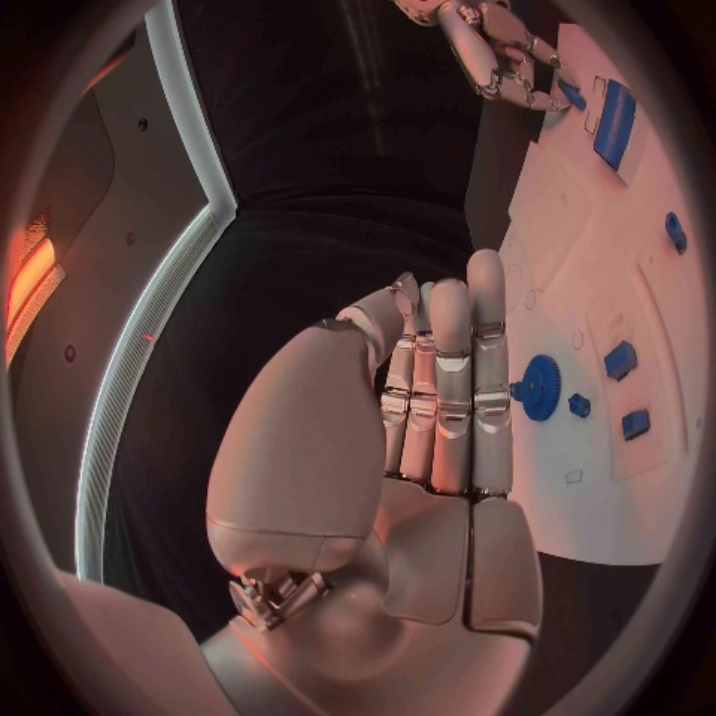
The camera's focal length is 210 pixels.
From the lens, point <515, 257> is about 261 millimetres away.
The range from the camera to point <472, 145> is 542 millimetres.
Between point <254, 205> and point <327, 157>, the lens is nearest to point <327, 157>.
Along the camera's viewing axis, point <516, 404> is 240 millimetres out.
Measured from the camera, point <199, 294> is 1035 millimetres away.
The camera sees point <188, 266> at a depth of 1111 millimetres.
